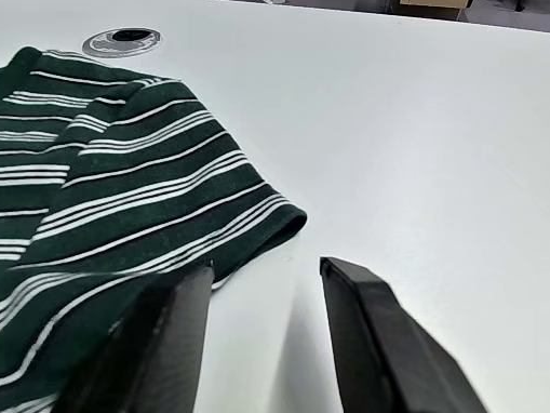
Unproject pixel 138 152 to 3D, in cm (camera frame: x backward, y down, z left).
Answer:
(-18.4, -2.9, 7.5)

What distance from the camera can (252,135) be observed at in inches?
7.99

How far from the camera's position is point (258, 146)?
195mm

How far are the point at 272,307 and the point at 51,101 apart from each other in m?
0.212

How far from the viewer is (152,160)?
0.591 ft

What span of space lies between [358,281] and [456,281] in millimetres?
80

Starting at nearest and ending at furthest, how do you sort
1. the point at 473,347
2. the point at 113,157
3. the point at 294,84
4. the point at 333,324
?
the point at 333,324
the point at 473,347
the point at 113,157
the point at 294,84

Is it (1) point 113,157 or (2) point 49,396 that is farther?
(1) point 113,157

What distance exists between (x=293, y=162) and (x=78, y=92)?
16.4 cm

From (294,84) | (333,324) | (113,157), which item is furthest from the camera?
(294,84)

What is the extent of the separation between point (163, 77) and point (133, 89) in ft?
0.122

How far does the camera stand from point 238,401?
0.100 meters

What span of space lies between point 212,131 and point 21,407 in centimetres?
14.9

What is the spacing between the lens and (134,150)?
18.6 cm

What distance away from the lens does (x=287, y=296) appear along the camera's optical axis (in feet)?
0.415

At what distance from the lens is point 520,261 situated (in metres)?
0.140

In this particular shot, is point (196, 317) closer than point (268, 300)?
Yes

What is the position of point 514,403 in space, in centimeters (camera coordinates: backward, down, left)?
(-10.0, 6.3, -7.7)

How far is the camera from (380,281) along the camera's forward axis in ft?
0.247

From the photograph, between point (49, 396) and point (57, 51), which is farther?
point (57, 51)

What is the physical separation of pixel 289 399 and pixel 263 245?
62mm

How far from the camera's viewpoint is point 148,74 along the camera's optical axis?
0.265 m

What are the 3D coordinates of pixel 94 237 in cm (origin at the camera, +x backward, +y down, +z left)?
(-14.3, 1.4, 7.8)
